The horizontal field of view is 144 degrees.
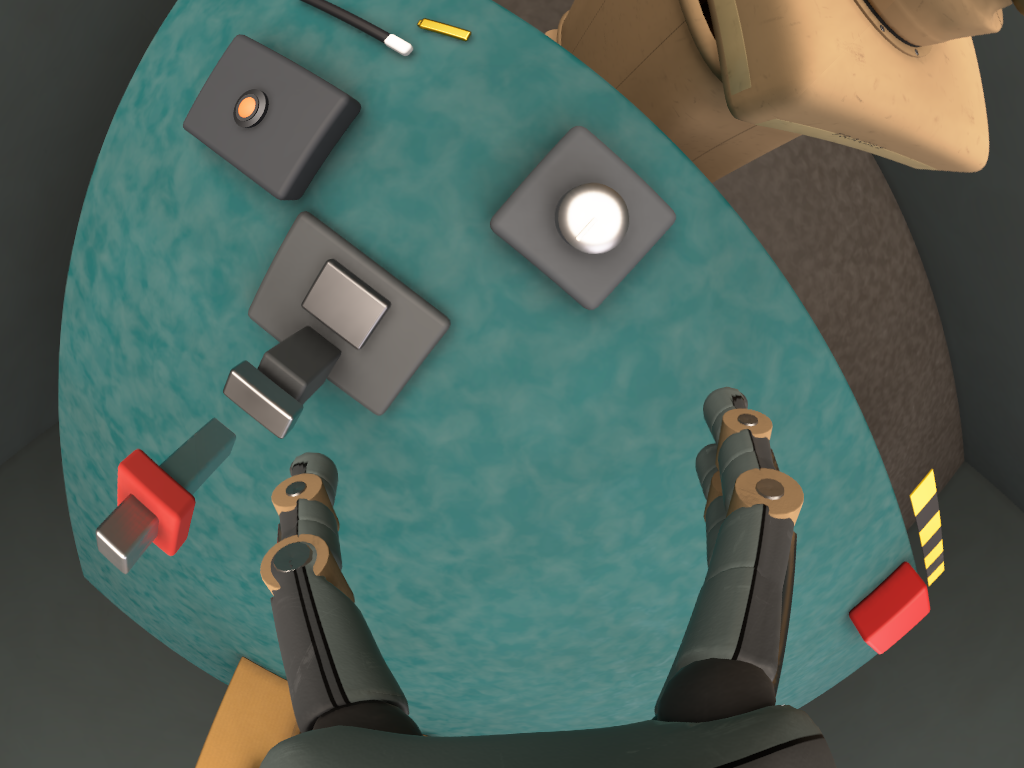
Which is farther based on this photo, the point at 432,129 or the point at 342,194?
the point at 342,194

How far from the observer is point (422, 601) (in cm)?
59.1

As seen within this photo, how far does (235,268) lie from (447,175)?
0.265m

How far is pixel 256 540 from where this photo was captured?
1.796ft

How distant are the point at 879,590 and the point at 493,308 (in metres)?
1.193

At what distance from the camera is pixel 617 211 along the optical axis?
11.89 inches

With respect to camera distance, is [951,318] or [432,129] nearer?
[432,129]

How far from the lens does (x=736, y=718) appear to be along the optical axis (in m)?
0.029

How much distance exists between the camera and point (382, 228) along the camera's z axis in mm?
369

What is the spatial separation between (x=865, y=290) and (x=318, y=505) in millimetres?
1813

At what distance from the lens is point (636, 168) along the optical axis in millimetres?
346

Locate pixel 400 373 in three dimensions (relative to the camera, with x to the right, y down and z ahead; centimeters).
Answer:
(-11.6, -1.1, 41.2)

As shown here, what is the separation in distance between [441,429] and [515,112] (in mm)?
347

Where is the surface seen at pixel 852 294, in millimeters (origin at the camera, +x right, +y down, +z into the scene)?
(1302, -342, 1143)

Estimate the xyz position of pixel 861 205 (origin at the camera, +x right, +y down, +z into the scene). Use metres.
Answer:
(1.295, -0.661, 1.005)

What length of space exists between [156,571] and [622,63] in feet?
4.389

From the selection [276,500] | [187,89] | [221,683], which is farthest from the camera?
[221,683]

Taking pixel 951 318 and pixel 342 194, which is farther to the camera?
pixel 951 318

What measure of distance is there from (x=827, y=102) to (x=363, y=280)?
41.8 centimetres

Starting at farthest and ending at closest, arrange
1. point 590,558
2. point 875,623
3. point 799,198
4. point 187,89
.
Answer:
point 799,198, point 875,623, point 590,558, point 187,89

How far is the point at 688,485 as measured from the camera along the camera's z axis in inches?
19.53

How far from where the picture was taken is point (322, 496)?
9.6cm

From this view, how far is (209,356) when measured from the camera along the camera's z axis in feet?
1.377
